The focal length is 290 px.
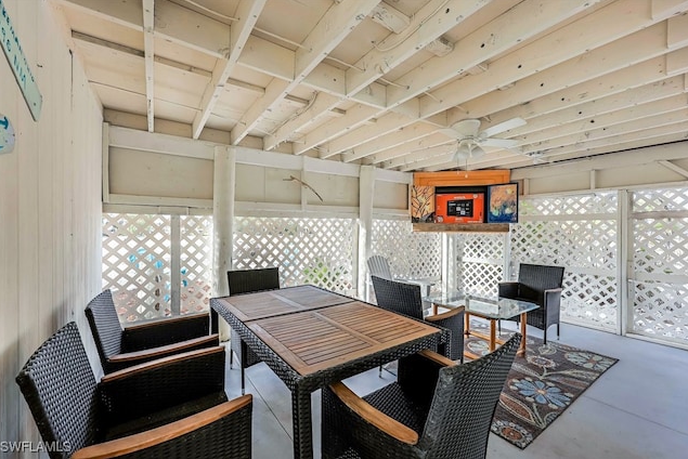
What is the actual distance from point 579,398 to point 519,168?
361 cm

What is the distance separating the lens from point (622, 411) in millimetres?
2351

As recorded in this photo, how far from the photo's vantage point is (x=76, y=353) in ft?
4.39

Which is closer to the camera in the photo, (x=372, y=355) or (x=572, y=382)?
(x=372, y=355)

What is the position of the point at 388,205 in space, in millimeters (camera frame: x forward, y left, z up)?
(5282, -808, 444)

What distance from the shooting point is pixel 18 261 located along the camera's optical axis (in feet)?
3.56

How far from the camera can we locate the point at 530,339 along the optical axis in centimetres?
389

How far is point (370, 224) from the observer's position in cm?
476

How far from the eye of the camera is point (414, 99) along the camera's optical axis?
2624 mm

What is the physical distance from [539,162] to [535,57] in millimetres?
3349

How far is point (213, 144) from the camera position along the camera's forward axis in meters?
3.53

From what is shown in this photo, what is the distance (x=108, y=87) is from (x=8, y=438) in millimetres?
2561

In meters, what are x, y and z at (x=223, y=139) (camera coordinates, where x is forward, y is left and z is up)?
(3.63, 1.51, 1.13)

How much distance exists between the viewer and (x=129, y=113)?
308 cm

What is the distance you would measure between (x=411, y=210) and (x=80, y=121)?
456cm

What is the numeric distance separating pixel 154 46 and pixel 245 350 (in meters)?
2.32

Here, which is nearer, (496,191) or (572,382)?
(572,382)

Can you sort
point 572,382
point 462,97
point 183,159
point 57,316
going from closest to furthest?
point 57,316, point 462,97, point 572,382, point 183,159

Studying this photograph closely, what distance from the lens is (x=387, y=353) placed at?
5.11 ft

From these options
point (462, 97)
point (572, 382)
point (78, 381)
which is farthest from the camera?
point (572, 382)

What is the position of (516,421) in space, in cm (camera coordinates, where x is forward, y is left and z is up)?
(223, -132, -147)

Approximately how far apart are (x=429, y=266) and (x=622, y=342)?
9.40ft

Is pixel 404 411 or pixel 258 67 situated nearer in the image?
pixel 404 411
